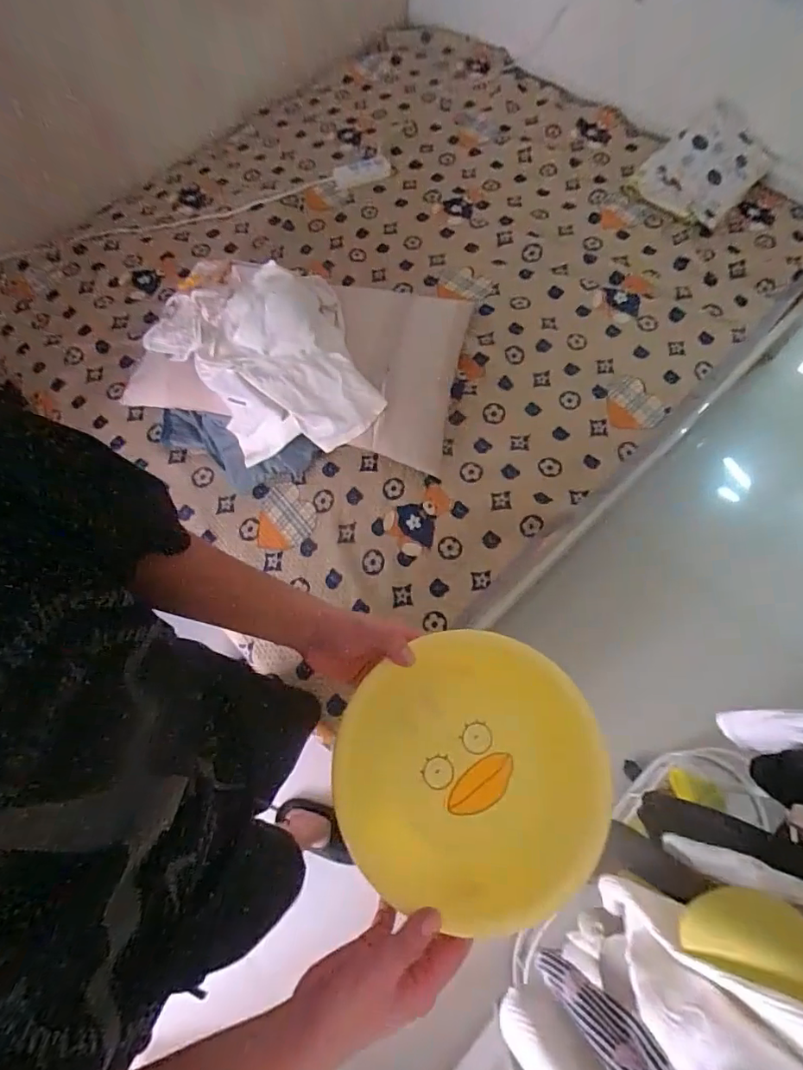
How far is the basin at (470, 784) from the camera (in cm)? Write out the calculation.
Opposite edges: (470, 630), (470, 938)
Actual size ≈ 28.3 cm
Size in pixels = 938 - 630 = 308 px
Focal length ≈ 510 px
Depth = focal length × actual size / size in pixels = 510 × 28.3 / 308 = 46.9 cm
